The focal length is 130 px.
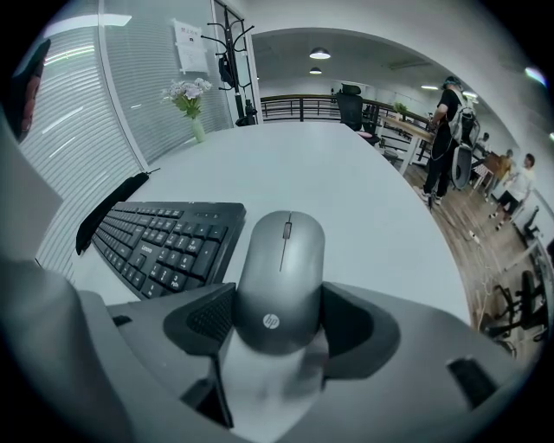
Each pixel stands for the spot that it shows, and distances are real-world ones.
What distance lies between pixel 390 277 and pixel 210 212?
0.21 meters

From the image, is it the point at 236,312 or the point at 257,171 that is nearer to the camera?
the point at 236,312

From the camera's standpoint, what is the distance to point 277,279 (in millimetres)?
78

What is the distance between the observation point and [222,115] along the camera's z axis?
103.9 cm

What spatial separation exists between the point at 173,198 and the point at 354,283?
0.33 m

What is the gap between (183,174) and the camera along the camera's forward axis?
1.009 ft

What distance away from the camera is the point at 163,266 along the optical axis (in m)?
0.11

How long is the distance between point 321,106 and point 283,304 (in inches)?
314.32

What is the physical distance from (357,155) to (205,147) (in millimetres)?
566

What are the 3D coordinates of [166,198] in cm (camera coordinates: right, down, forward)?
(-24.5, -4.6, 23.4)

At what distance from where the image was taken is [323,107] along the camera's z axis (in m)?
5.16

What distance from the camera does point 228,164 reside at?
11.86 inches

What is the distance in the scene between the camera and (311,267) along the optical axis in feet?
0.28

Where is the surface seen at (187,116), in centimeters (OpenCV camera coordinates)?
(-44.0, -50.3, 45.7)

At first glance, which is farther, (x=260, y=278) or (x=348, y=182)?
(x=348, y=182)

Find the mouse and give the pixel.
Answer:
(281, 269)

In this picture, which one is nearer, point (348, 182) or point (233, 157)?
point (348, 182)

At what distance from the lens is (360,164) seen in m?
0.25
